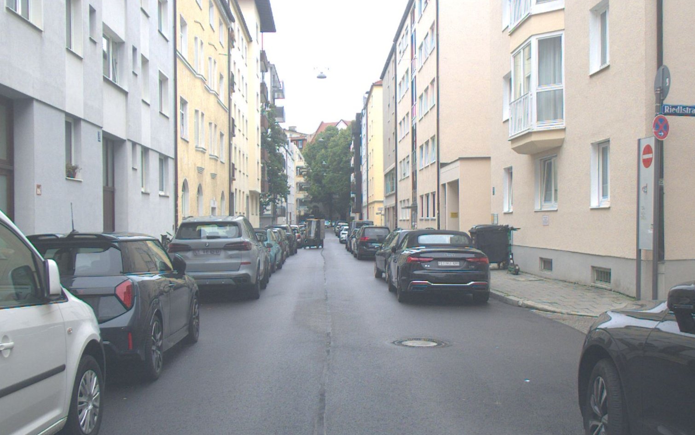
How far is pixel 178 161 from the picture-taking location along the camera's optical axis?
2940cm

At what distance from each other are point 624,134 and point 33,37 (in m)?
11.8

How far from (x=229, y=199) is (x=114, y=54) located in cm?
2442

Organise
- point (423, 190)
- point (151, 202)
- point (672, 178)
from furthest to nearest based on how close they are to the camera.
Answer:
1. point (423, 190)
2. point (151, 202)
3. point (672, 178)

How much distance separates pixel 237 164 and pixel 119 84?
29177 millimetres

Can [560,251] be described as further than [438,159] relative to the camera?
No

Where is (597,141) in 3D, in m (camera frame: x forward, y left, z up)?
(16.33, -5.47, 1.58)

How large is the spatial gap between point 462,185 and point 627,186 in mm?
16655

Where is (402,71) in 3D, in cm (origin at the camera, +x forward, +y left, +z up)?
(5373, -395, 1001)

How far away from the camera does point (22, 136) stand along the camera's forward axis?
48.2 ft

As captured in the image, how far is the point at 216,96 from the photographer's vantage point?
129 feet

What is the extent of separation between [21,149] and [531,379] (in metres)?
11.5

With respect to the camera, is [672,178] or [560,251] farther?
[560,251]

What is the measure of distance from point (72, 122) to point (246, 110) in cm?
4059

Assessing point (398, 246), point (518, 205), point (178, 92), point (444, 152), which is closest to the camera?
point (398, 246)

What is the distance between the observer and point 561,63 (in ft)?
60.8

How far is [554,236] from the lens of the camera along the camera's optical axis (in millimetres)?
18995

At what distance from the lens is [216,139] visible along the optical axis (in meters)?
39.9

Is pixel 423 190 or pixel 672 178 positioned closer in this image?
pixel 672 178

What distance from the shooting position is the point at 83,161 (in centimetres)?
1766

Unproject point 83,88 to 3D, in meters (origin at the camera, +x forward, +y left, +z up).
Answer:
(17.71, 6.29, 2.93)

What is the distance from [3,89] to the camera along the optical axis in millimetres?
13601

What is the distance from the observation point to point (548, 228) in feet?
64.3
